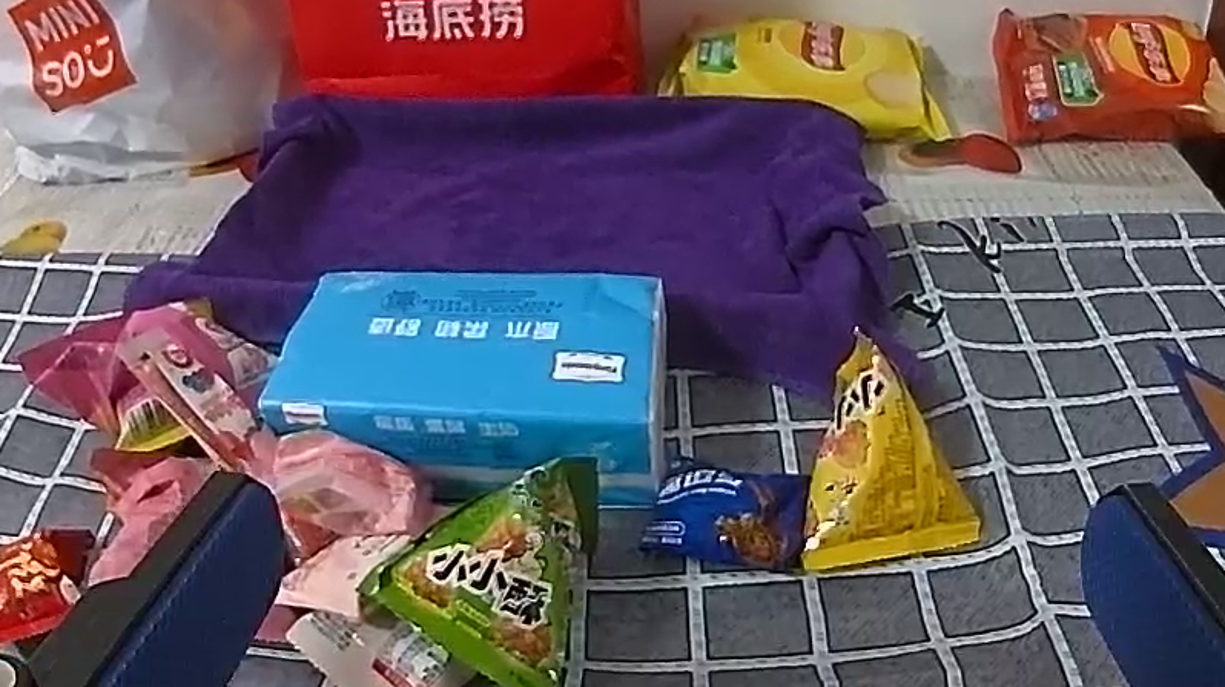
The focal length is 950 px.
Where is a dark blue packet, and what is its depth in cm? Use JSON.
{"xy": [719, 516], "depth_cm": 34.1}
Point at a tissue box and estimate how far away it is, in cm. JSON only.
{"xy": [479, 378], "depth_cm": 34.8}
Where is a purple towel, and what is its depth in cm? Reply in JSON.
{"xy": [743, 204], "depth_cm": 54.4}
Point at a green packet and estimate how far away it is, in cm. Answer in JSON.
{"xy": [488, 578], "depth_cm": 28.0}
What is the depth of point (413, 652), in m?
0.28
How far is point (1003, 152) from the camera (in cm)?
61.0
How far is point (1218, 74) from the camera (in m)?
0.61
